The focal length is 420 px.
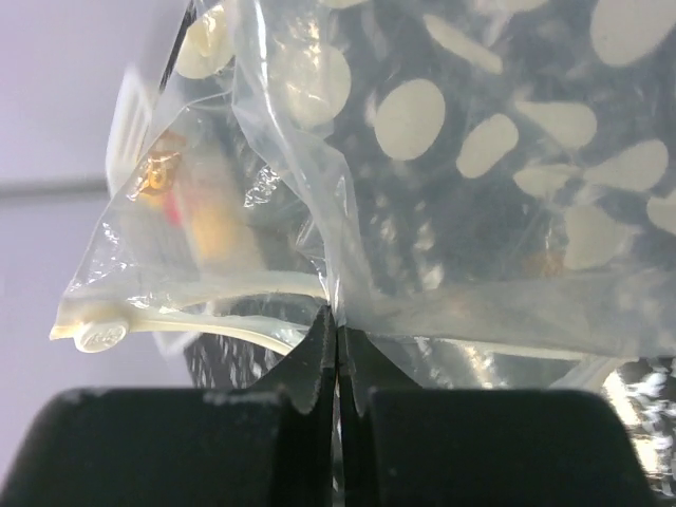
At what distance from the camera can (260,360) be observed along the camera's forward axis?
626mm

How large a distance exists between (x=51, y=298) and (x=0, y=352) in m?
0.123

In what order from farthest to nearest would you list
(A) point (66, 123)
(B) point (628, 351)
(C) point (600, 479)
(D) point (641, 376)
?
1. (A) point (66, 123)
2. (D) point (641, 376)
3. (B) point (628, 351)
4. (C) point (600, 479)

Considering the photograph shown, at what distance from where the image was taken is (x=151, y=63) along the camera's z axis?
695 mm

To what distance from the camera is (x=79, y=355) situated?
0.818 metres

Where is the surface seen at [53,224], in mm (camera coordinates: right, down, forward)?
(-612, -71, 867)

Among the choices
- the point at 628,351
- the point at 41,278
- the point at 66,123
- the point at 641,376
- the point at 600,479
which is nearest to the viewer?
the point at 600,479

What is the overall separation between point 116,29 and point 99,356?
60.9cm

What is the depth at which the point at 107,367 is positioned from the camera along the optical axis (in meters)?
0.838

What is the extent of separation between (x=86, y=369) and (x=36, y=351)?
9.2cm

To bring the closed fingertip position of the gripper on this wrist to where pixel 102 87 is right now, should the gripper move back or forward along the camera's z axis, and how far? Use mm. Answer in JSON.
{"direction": "forward", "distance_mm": 552}

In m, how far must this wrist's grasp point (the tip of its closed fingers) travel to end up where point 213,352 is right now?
0.677

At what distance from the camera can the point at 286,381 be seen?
79 mm

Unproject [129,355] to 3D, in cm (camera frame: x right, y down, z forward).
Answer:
(-44.9, 20.5, 86.6)

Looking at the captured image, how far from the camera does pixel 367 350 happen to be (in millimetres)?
98

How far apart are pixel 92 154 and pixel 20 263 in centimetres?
26.0

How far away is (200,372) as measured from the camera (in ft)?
2.762

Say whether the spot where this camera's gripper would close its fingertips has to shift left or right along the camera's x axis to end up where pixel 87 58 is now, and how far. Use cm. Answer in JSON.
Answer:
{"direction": "left", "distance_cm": 39.3}

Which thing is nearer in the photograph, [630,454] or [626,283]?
[630,454]

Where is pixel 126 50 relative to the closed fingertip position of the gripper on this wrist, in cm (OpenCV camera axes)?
(-33.9, -34.8, 49.7)

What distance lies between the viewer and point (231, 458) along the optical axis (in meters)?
0.030

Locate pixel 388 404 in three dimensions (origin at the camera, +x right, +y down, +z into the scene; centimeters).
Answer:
(0.4, 1.2, 3.4)

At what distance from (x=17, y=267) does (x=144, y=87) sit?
0.505 m

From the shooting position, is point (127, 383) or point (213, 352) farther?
point (127, 383)

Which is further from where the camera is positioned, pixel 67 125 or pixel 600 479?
pixel 67 125

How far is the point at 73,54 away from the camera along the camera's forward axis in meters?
0.616

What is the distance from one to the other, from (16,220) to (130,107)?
1.459 feet
